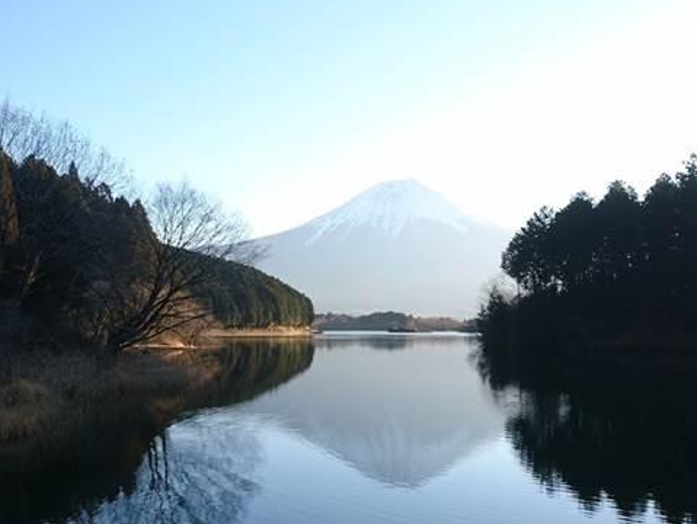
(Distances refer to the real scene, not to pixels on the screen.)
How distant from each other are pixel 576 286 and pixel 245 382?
3173 cm

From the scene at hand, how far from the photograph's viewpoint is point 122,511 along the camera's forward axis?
1232 centimetres

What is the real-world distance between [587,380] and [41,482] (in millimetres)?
26498

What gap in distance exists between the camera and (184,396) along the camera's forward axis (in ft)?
96.2

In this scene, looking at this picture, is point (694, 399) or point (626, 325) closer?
point (694, 399)

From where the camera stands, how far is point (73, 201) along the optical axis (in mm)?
30323

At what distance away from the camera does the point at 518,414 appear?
24.7m

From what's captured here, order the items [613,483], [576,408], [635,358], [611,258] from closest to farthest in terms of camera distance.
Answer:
[613,483] < [576,408] < [635,358] < [611,258]

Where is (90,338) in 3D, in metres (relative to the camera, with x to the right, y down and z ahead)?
(-10.14, 3.02, 31.84)

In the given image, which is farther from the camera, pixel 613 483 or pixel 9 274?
pixel 9 274

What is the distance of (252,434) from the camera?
20.5 metres

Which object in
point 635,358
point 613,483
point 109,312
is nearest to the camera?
point 613,483

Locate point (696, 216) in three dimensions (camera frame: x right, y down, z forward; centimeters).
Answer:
(2148, -282, 4899)

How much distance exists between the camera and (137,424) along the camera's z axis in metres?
21.8

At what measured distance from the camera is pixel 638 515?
11.8m

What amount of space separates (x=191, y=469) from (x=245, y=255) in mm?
19178

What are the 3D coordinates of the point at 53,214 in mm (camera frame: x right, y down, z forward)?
(-10638, -1702, 29143)

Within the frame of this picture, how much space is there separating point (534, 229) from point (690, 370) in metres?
29.3

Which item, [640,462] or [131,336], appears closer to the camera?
[640,462]

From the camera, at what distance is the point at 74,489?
13.5 meters

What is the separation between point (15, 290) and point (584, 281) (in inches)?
1649

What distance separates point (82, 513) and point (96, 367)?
16873 mm

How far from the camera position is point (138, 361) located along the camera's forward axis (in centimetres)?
3396
